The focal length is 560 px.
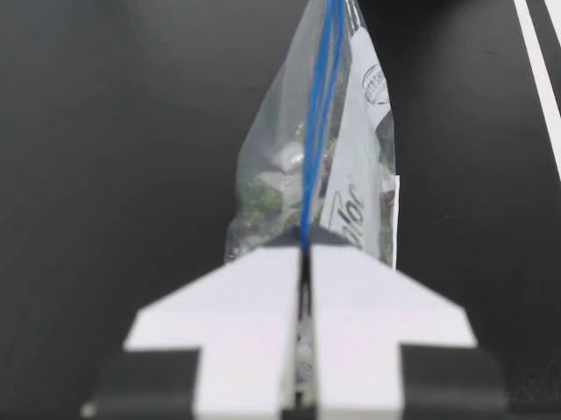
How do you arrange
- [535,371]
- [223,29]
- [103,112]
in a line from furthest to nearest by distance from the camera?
1. [223,29]
2. [103,112]
3. [535,371]

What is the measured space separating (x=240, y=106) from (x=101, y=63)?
121 millimetres

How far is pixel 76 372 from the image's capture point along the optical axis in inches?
10.66

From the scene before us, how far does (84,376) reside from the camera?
269 millimetres

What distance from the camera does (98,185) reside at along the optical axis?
0.351 metres

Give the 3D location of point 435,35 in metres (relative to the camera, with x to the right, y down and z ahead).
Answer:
(0.117, -0.147, 0.476)

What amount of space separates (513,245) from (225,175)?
18.1 cm

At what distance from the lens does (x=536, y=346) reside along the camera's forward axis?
290mm

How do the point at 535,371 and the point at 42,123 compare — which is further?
the point at 42,123

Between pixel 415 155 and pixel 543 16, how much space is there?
0.705ft

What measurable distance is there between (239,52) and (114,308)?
23.7 cm

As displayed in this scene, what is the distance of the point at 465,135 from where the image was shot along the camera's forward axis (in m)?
0.394

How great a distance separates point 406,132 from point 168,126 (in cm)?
16.6

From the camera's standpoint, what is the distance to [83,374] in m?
0.270

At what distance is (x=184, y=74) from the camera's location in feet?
1.393

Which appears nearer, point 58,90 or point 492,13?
point 58,90

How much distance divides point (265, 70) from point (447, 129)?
14.4 centimetres

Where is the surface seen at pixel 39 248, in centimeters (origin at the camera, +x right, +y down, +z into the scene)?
(-14.8, 2.4, 31.9)

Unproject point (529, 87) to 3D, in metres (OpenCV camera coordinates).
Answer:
(0.178, -0.092, 0.428)

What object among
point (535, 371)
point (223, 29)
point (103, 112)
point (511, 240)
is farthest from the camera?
point (223, 29)

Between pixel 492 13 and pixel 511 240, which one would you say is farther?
pixel 492 13

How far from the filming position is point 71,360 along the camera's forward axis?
0.902 ft

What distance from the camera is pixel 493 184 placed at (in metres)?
0.364
